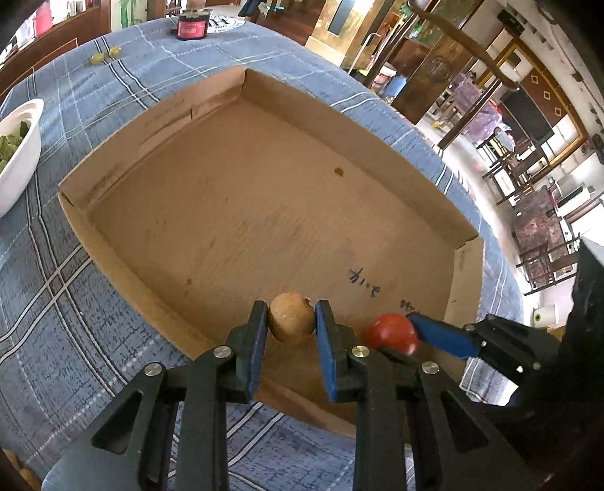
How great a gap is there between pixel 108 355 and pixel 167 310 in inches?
2.13

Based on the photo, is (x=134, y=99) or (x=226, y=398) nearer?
(x=226, y=398)

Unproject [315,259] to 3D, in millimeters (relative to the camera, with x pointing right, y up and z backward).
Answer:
(17, -8, -159)

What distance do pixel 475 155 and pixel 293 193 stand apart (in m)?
3.61

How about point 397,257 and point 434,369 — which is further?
point 397,257

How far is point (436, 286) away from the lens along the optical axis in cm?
18.3

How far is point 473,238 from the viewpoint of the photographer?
18.9 cm

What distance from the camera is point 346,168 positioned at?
20.4cm

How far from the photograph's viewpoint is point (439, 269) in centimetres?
19.1

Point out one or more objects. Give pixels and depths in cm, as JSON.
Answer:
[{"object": "brown fruit", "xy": [291, 318], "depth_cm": 11.0}]

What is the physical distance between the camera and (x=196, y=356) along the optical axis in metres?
0.09

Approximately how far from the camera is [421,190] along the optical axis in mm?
193

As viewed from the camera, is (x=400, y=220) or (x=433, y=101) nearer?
(x=400, y=220)

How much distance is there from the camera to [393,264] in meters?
0.18

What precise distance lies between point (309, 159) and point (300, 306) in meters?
0.14

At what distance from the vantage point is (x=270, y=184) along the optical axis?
0.569ft

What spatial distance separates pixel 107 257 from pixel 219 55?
0.32 meters

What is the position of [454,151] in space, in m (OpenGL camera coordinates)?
(1.903, 1.113, -2.034)
